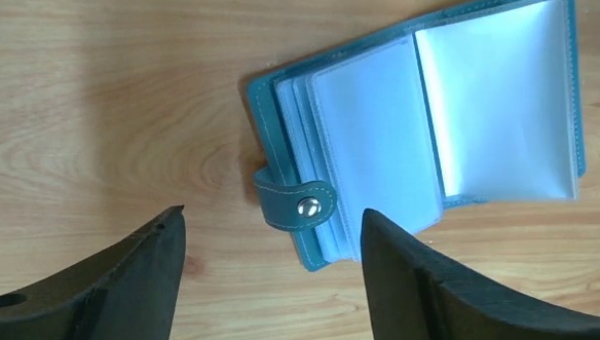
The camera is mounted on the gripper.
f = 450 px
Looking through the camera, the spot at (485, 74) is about 20.8 centimeters away.
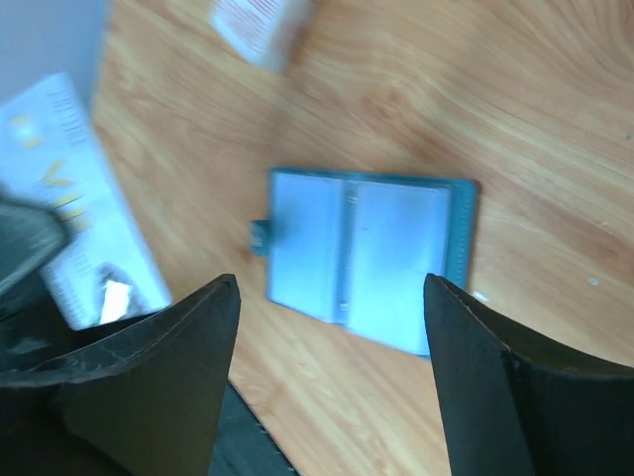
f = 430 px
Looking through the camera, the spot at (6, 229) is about 15.6 centimeters away.
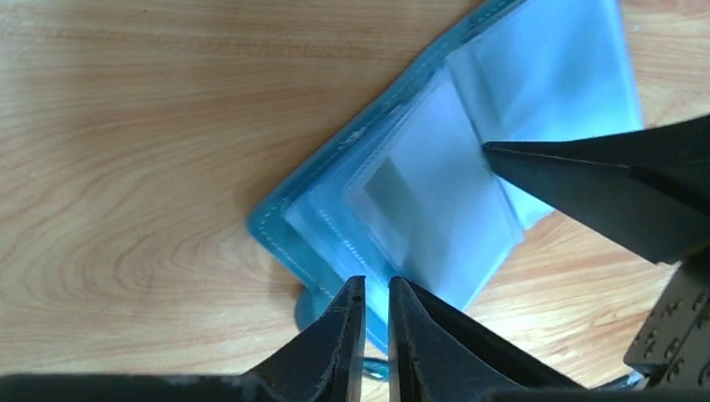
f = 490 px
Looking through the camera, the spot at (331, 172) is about 15.6 centimeters away.
